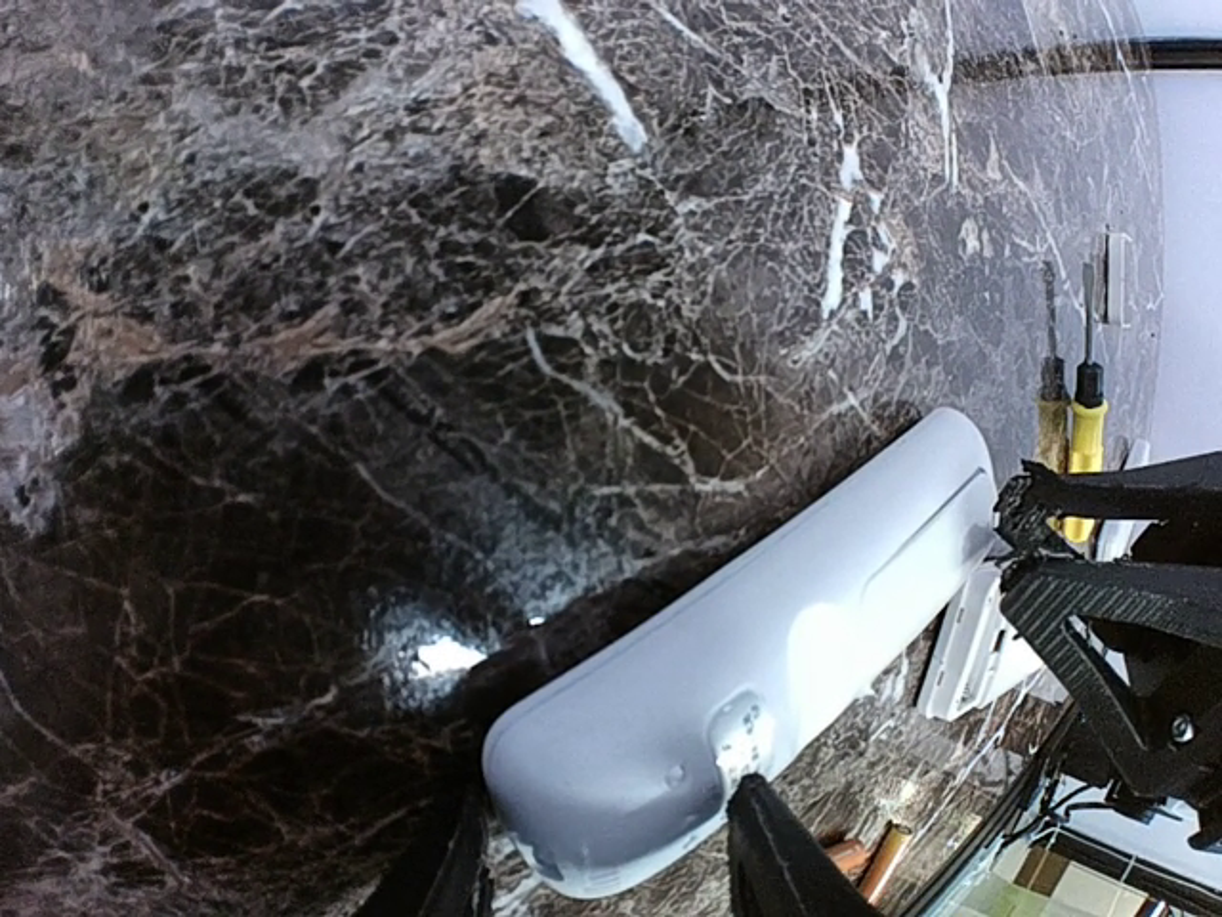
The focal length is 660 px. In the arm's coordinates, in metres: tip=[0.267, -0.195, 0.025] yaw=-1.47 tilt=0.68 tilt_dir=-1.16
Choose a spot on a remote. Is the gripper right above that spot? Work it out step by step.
Remote: at (762, 650)
Going straight down, the gripper lands at: (610, 808)
Gap right in the picture ≈ 0.027 m
Gap up in the picture ≈ 0.021 m
Picture right, in the arm's axes = (cos(yaw), sin(yaw)) = (cos(-1.47), sin(-1.47)) = (0.101, -0.995)
Picture up, in the arm's axes = (-sin(yaw), cos(yaw)) = (0.995, 0.101)
Move = gap right × picture right + gap up × picture up = 0.027 × (0.101, -0.995) + 0.021 × (0.995, 0.101) = (0.024, -0.025) m
New position = tip + move = (0.267, -0.195) + (0.024, -0.025) = (0.291, -0.220) m
Length of the move = √(0.024² + (-0.025)²) = 0.035 m
Lined up (within 0.02 m)? 0.035 ≥ 0.02, so no
